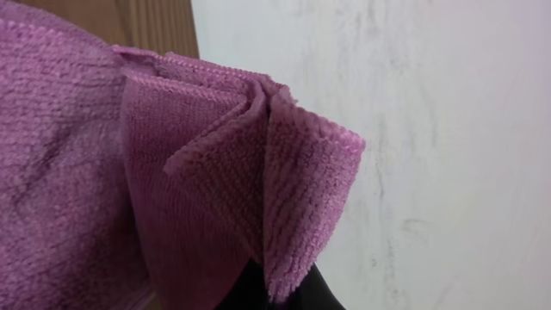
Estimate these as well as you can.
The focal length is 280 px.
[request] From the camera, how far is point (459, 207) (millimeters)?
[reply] Approximately 274 millimeters
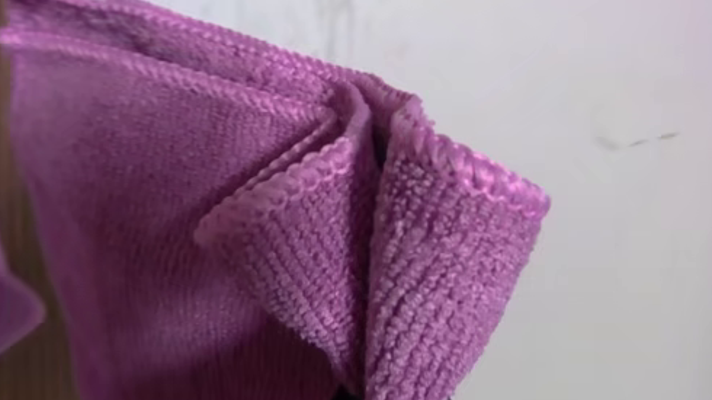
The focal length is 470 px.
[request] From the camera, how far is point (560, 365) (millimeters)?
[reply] Approximately 324 millimeters
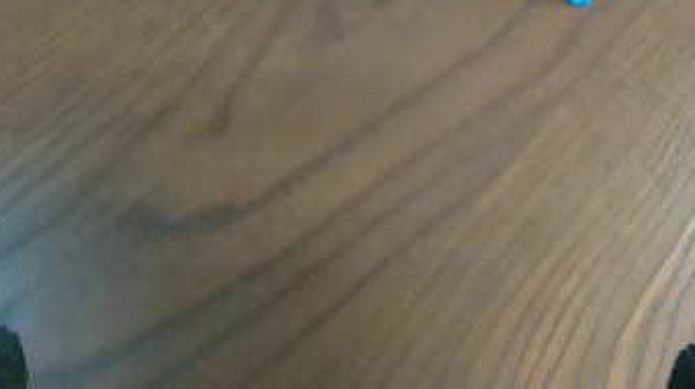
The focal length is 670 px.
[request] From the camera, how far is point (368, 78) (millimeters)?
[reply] Approximately 298 millimeters
